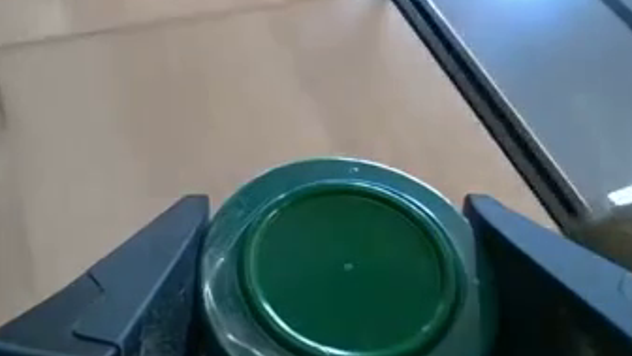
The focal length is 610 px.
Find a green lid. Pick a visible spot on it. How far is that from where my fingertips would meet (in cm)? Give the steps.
Where the fingertips would meet: pixel (339, 219), depth: about 10.9 cm
Green lid: pixel (350, 258), depth: about 8.6 cm
Forward = object depth - fingertip depth = 8.6 - 10.9 = -2.3 cm
Right of the fingertips: about -0.1 cm
Down from the fingertips: about 0.2 cm
Distance = sqrt(forward^2 + right^2 + down^2) = sqrt((-2.3)^2 + (-0.1)^2 + 0.2^2) = 2.3 cm
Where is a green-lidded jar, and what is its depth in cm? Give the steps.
Pixel: (350, 296)
Edges: (204, 306), (493, 306)
Apparent size = 493 - 204 = 289 px
Real size: about 4.0 cm
Distance = focal length * real size / apparent size = 610 * 4.0 / 289 = 8.4 cm
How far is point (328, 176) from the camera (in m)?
0.096
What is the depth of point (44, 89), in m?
0.249
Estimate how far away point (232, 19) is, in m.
0.293
